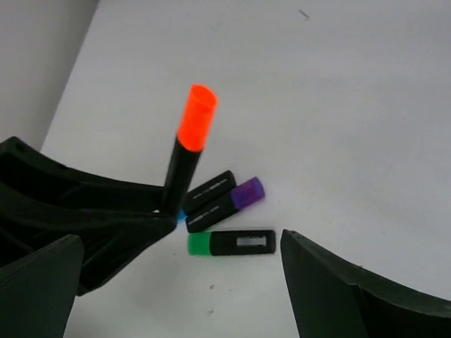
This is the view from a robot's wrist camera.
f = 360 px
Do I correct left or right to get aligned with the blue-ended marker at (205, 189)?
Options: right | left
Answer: right
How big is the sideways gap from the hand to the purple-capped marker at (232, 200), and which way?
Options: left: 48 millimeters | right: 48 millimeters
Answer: right: 48 millimeters
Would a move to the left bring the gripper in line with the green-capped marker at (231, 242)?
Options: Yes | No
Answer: No
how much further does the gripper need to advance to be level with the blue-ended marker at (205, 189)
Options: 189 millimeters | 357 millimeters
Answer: 189 millimeters
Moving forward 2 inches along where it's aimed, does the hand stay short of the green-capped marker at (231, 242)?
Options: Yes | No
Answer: Yes
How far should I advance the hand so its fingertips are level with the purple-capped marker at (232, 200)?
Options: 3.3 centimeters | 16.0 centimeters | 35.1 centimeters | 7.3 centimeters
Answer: 16.0 centimeters
